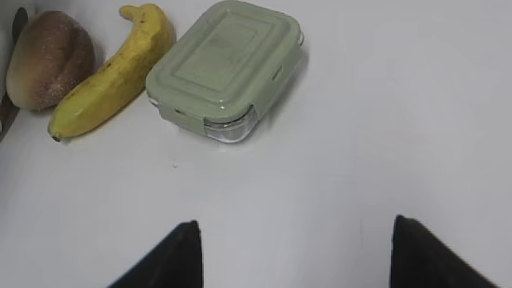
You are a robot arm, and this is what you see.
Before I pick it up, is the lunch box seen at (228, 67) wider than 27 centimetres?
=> no
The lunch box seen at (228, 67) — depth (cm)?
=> 39.2
